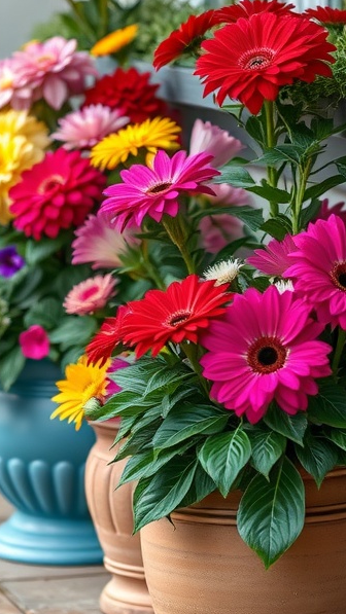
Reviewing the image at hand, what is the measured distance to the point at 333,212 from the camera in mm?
2793

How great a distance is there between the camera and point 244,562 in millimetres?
2469

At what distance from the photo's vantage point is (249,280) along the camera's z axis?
2.63m

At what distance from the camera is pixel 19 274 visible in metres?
3.39

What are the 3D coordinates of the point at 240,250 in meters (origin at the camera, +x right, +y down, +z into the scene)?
(0.15, -0.13, 3.38)

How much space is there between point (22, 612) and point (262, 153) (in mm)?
1082

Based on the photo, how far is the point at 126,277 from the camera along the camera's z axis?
3228 mm

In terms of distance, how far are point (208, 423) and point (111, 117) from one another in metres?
1.00

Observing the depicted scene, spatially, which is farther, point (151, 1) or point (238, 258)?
point (151, 1)

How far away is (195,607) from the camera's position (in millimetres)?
2528

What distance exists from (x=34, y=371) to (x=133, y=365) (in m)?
0.81

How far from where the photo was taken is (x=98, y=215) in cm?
300

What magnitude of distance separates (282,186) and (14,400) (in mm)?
771

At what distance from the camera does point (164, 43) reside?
8.91 ft

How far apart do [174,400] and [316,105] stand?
60cm

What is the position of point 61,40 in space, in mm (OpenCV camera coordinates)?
(-253, -604, 3421)

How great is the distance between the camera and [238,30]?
252 cm

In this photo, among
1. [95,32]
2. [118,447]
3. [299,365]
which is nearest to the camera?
[299,365]

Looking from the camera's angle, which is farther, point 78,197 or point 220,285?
point 78,197

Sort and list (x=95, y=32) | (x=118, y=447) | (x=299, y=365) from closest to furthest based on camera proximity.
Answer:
(x=299, y=365), (x=118, y=447), (x=95, y=32)

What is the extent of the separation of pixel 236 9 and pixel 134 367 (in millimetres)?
646

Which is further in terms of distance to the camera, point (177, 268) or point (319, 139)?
point (177, 268)

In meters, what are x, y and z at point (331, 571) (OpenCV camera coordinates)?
(0.25, 0.43, 2.49)
